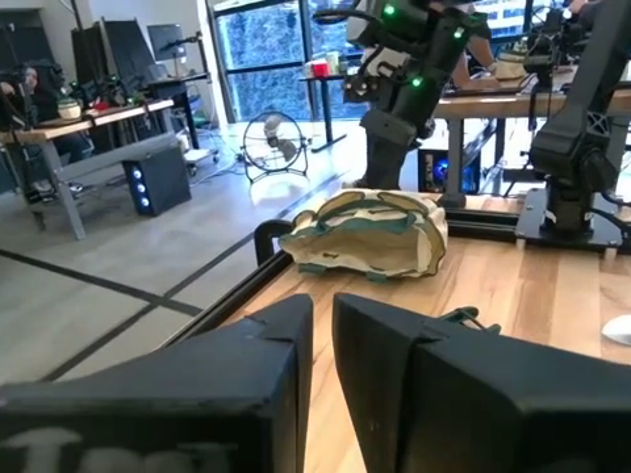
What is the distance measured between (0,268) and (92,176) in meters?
0.94

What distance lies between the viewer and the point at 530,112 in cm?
168.7

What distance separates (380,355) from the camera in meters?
0.08

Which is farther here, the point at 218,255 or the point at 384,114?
the point at 218,255

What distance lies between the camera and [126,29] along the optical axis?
341.8cm

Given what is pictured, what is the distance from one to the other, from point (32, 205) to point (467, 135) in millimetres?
3232

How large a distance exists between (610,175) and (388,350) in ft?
2.10

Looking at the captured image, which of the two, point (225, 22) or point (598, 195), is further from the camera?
point (225, 22)

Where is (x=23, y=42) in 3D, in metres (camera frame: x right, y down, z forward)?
(-2.752, -1.827, 3.790)

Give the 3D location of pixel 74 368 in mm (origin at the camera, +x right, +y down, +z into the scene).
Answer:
(-1041, 571, 1748)

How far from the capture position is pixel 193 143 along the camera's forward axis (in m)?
4.53

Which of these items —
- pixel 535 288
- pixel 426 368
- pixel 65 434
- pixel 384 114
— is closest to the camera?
pixel 65 434

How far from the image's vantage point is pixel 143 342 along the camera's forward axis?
1.88 metres

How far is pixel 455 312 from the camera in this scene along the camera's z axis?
0.50 meters

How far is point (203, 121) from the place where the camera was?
5.26 meters

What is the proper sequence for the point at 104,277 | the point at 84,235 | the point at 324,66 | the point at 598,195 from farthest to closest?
the point at 324,66, the point at 84,235, the point at 104,277, the point at 598,195

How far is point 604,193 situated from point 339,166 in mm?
3463

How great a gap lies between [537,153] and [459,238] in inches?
6.67

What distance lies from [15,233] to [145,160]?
132.3 cm

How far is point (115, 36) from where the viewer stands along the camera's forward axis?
3.31m

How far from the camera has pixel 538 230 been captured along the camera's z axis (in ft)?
2.10

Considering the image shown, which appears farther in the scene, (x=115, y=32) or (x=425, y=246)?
(x=115, y=32)

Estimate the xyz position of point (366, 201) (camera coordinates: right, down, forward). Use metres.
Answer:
(0.066, -0.046, 0.579)
